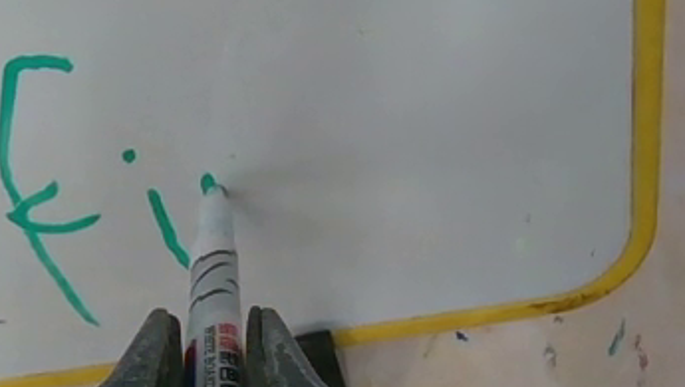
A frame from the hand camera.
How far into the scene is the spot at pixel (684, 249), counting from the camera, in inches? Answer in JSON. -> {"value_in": 10.4}
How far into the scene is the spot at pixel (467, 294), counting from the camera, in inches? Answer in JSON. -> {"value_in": 8.9}
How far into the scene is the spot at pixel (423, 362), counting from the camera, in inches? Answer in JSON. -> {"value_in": 10.3}
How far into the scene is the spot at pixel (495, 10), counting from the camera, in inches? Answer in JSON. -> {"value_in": 7.1}
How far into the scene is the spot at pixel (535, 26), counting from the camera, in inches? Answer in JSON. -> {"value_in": 7.2}
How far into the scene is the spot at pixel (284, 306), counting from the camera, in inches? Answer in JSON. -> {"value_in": 8.9}
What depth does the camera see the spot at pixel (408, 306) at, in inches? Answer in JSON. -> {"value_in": 9.0}
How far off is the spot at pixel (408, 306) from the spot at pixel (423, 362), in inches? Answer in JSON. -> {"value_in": 1.6}
